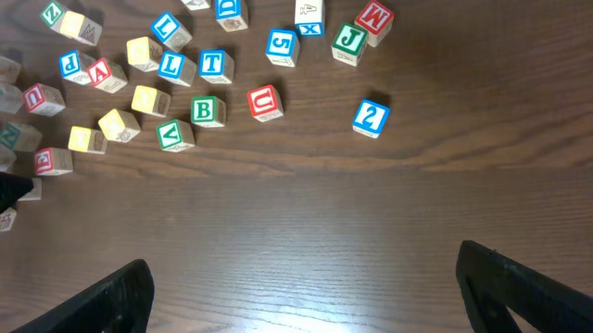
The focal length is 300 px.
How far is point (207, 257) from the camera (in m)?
0.37
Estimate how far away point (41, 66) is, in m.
0.43
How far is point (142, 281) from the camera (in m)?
0.09
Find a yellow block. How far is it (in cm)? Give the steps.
Pixel: (79, 141)
Edge pixels: (77, 150), (82, 127)
Apparent size = √((82 - 77)² + (150 - 127)²) = 24 px
Actual size ≈ 2.9 cm
Distance from the camera = focal length · actual size / apparent size = 300 · 2.9 / 24 = 36.2 cm
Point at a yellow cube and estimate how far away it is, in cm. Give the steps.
Pixel: (118, 124)
Edge pixels: (110, 112), (129, 140)
Apparent size = √((129 - 110)² + (140 - 112)²) = 34 px
Actual size ≈ 4.1 cm
Distance from the camera = focal length · actual size / apparent size = 300 · 4.1 / 34 = 36.2 cm
